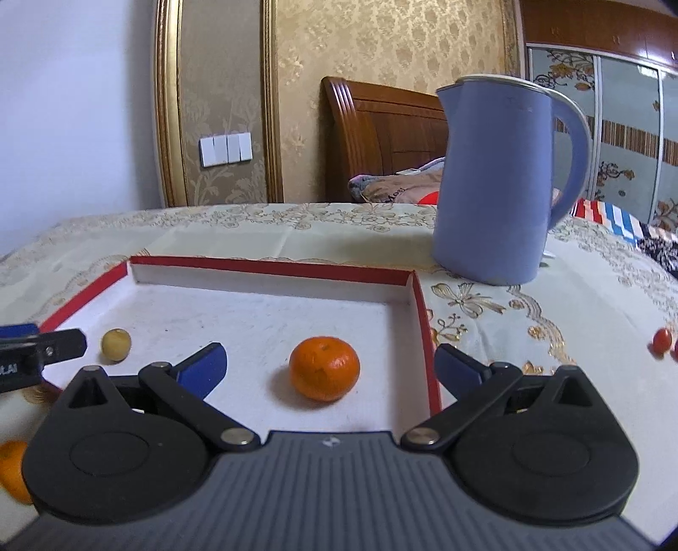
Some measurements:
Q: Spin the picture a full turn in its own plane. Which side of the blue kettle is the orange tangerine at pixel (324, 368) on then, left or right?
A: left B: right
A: A
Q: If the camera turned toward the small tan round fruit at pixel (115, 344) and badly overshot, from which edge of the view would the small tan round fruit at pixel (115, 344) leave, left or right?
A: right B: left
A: A
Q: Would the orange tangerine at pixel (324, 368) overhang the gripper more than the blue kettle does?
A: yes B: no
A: B
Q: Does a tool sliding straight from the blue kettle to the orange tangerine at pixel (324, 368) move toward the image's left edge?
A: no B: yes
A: B
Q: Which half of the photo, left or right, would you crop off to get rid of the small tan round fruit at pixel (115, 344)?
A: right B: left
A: B
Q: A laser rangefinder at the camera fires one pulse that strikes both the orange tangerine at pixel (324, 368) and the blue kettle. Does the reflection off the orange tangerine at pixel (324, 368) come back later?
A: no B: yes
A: A
